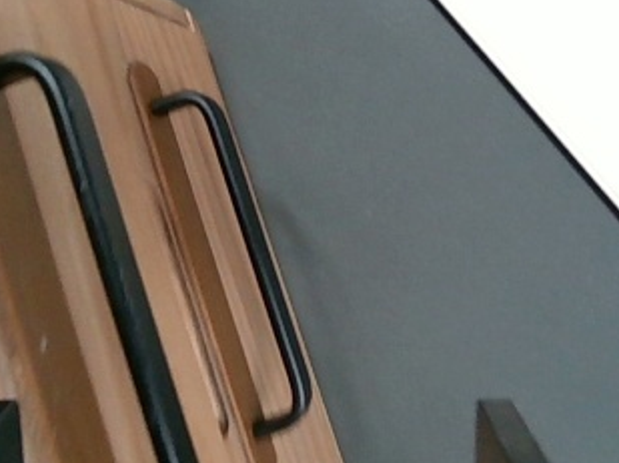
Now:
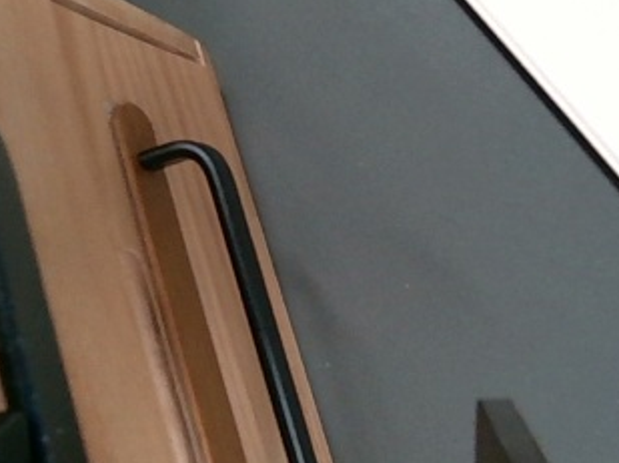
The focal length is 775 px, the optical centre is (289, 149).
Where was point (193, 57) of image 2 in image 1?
[185, 24]
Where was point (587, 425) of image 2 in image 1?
[517, 322]
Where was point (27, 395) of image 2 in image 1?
[106, 247]
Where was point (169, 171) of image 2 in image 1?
[173, 117]
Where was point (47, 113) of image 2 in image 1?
[82, 68]
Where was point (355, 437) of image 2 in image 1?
[328, 341]
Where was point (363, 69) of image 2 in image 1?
[329, 32]
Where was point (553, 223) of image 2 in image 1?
[489, 158]
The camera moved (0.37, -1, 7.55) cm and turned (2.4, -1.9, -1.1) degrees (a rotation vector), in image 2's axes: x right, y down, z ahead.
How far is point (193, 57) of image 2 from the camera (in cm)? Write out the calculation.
Same point in image 1: (185, 24)
Lens distortion: small
With the camera's turn undone = (185, 24) rotated by (-2.4, 1.9, 1.1) degrees = (214, 56)
Shift in x = 214 - 193 = 21 px
Pixels from centre = 214 - 289 = -75 px
Depth = (focal length × move right - pixels from centre × move ahead) / shift = (775 × 0.37 - (-75) × 7.55) / 21 = (286.75 - (-566.25)) / 21 = 853 / 21 = 40.6 cm
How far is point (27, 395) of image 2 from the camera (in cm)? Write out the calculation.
Same point in image 1: (106, 247)
Lens distortion: small
With the camera's turn undone = (106, 247) rotated by (-2.4, 1.9, 1.1) degrees = (130, 276)
Shift in y = 276 - 395 = -119 px
Pixels from centre = 276 - 149 = 127 px
Depth = (focal length × move down - pixels from centre × move ahead) / shift = (775 × (-1) - 127 × 7.55) / (-119) = (-775 - 958.85) / (-119) = -1733.85 / (-119) = 14.6 cm
